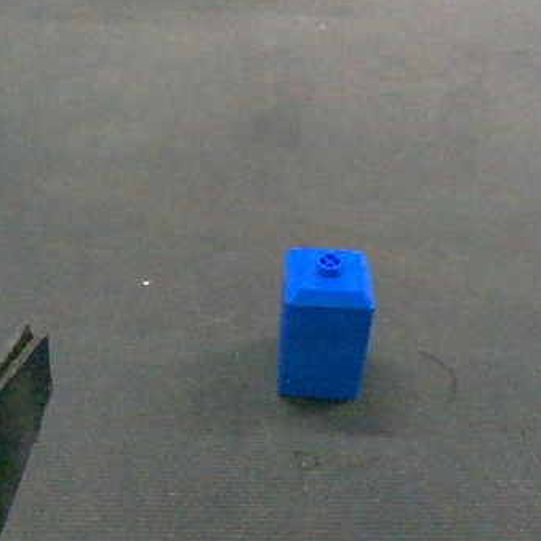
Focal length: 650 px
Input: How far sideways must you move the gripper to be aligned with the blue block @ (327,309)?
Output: right by 0.9 in
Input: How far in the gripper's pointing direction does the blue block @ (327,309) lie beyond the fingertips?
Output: approx. 6.5 in
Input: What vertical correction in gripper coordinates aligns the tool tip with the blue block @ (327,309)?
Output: down by 5.6 in
